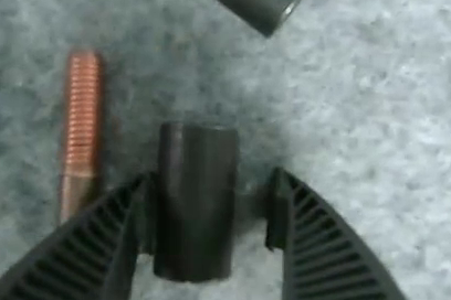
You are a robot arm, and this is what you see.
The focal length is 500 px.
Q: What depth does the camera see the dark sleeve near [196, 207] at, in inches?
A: Roughly 4.3 in.
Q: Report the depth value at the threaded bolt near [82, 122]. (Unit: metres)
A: Roughly 0.117 m.
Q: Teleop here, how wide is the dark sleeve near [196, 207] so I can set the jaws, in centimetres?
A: Roughly 1.7 cm.
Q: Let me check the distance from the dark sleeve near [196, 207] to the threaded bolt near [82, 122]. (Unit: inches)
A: Roughly 1.3 in.
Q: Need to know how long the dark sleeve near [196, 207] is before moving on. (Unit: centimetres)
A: Roughly 3.4 cm.
